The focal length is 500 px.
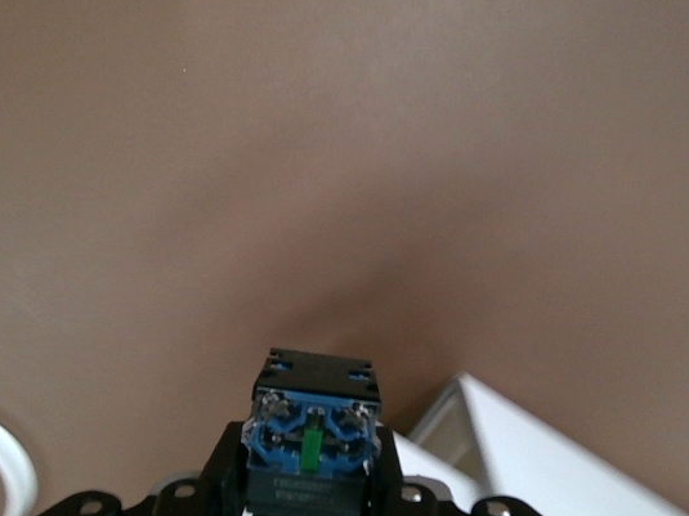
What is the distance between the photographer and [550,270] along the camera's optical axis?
40.7cm

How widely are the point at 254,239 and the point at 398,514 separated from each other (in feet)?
1.09

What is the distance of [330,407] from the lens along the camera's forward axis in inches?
5.21

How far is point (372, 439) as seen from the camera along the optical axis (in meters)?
0.13

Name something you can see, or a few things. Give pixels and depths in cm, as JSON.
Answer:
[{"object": "button", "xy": [313, 440], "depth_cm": 13.1}]

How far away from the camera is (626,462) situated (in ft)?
1.46

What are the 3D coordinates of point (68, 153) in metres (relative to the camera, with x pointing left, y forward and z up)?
(0.230, 0.417, 0.087)

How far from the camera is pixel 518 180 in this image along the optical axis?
39.1 cm

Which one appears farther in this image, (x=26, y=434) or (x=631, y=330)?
(x=26, y=434)

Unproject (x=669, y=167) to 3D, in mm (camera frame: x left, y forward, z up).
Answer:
(-248, 379, 69)

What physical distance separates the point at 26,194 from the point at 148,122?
0.430 ft

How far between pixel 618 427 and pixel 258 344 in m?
0.33

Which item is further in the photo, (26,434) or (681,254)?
(26,434)

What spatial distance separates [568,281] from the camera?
0.41m

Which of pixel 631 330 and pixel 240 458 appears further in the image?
pixel 631 330

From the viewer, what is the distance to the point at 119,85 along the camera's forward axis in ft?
1.31

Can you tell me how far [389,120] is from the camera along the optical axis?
0.39 meters

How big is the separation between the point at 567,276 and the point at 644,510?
200mm
